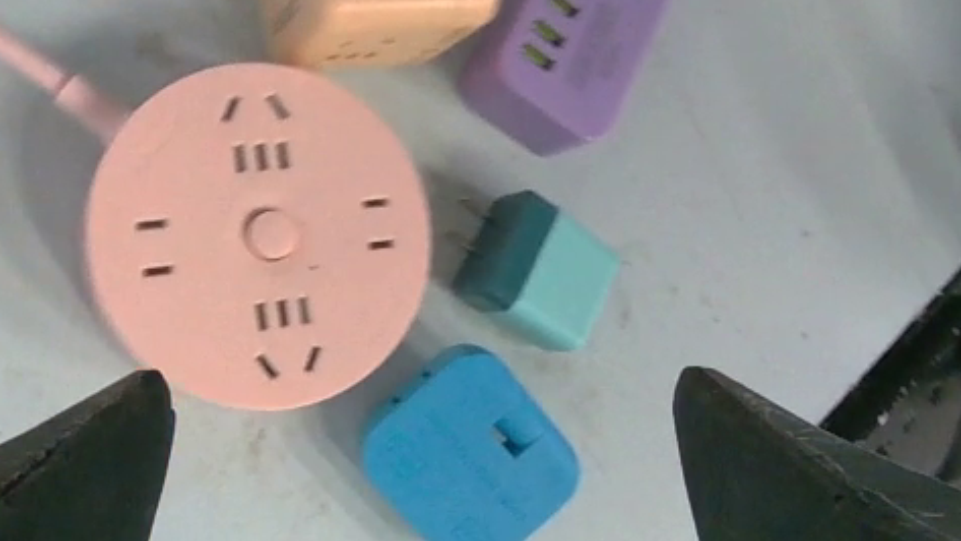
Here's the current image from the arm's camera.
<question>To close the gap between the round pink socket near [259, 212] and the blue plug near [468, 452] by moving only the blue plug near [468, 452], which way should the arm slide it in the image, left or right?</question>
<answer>Left</answer>
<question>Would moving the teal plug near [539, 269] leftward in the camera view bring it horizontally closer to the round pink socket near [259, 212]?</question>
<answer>Yes</answer>
